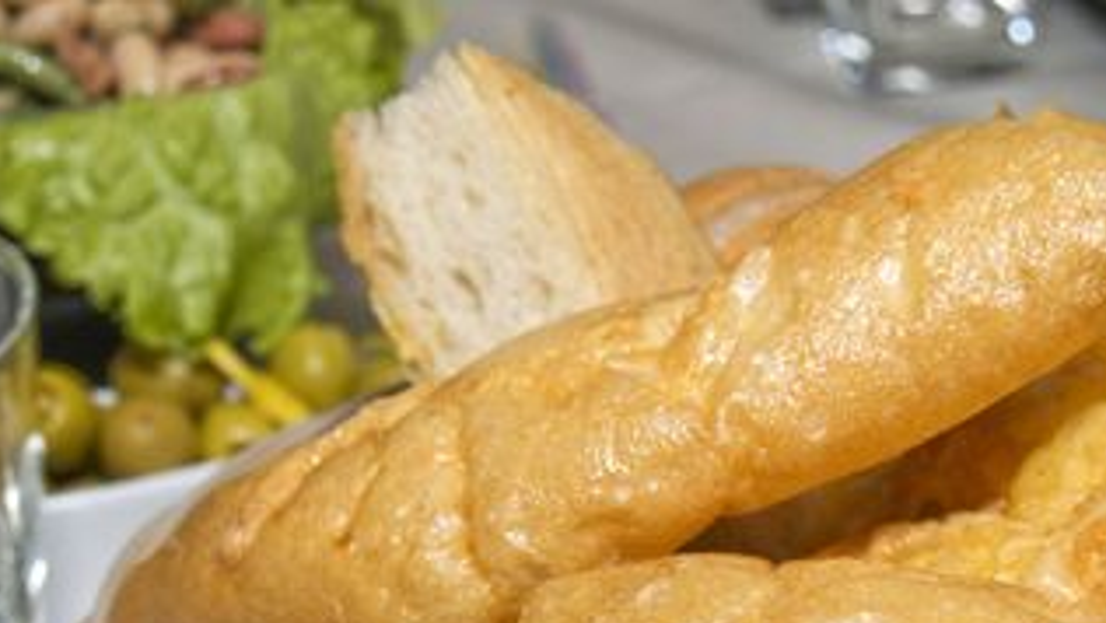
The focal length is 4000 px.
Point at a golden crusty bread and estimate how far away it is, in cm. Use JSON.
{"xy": [642, 425], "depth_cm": 59.3}
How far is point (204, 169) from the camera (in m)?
0.942
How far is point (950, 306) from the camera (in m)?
0.592
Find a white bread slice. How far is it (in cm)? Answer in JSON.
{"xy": [502, 211], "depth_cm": 69.2}
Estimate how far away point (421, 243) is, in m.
0.711
